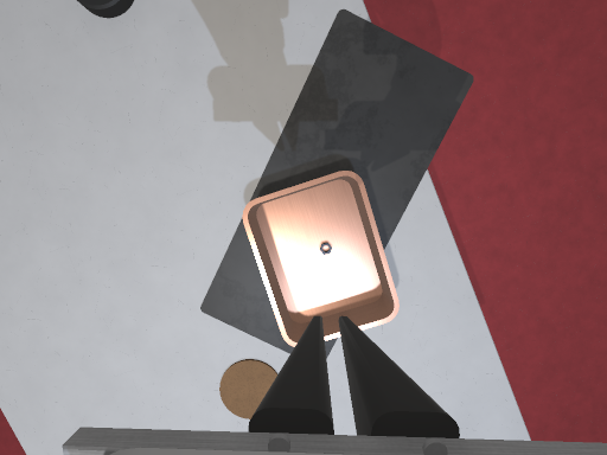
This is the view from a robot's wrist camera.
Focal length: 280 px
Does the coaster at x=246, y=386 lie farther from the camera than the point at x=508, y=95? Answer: no
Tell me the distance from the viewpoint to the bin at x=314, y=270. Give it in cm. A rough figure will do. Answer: I'd say 43 cm.
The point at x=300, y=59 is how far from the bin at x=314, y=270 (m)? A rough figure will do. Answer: Just about 0.31 m.
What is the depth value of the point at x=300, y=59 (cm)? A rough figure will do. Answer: The point at x=300, y=59 sits about 40 cm away.
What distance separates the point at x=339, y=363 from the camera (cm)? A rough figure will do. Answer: Approximately 45 cm.
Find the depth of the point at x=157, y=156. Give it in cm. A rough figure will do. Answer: Roughly 42 cm from the viewpoint.
